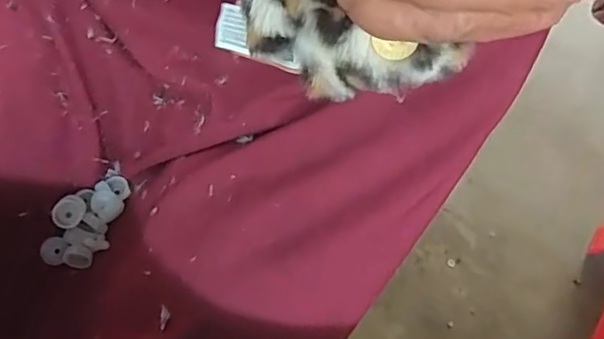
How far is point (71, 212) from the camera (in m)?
0.323
